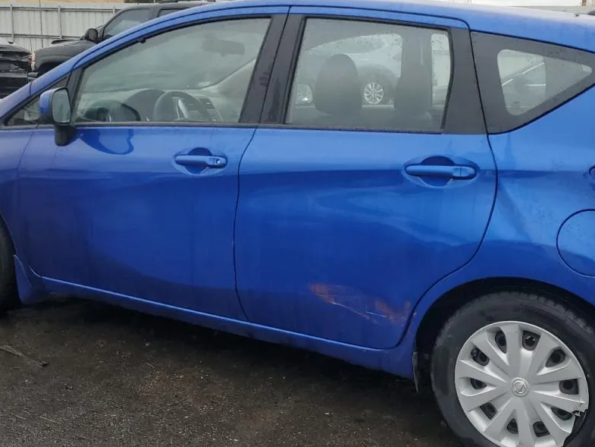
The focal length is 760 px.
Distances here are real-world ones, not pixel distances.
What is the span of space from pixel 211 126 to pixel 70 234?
0.96 metres

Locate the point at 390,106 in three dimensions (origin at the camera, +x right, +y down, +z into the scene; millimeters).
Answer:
(358, -448, 2891)

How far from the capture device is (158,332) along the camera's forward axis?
13.4 feet

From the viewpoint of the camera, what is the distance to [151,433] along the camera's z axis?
10.1ft

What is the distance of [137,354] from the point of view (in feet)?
12.5

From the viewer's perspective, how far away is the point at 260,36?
3238 millimetres

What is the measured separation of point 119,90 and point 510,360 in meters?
2.19

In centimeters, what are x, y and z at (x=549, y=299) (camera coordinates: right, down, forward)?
(87, 26, 256)

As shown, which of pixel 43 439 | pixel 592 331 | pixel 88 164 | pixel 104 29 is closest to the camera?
pixel 592 331

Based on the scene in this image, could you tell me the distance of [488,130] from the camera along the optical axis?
265cm

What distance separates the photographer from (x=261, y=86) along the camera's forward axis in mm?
3164

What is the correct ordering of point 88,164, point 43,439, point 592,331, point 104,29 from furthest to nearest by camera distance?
1. point 104,29
2. point 88,164
3. point 43,439
4. point 592,331

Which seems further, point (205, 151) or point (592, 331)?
point (205, 151)

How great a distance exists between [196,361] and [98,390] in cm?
49

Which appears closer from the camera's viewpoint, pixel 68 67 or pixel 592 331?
pixel 592 331

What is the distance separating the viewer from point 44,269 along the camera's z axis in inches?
153

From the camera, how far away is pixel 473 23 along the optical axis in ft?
9.14

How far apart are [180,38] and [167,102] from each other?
0.98 ft

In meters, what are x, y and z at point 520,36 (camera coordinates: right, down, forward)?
(0.80, -0.67, 2.68)

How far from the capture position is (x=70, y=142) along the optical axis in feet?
12.1

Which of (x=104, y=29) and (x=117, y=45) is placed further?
(x=104, y=29)

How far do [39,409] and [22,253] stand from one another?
96cm

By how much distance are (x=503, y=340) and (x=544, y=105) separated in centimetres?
84
